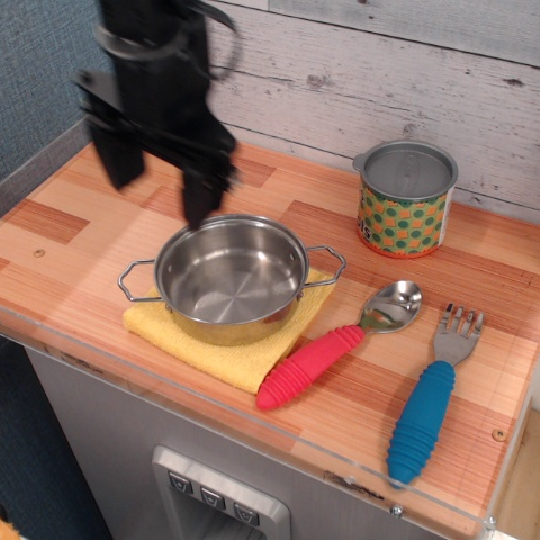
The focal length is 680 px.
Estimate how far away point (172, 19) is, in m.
0.314
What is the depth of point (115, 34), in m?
0.318
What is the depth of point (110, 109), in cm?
38.1
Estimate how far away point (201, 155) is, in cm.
35.7
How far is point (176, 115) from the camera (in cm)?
35.7
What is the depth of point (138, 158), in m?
0.418
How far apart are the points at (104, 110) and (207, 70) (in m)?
0.063
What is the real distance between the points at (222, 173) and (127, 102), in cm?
6.0
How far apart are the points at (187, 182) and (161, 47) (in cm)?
7.3
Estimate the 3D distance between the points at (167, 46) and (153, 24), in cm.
1.5
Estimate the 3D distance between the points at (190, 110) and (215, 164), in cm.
3.1
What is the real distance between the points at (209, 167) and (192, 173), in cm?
1.0
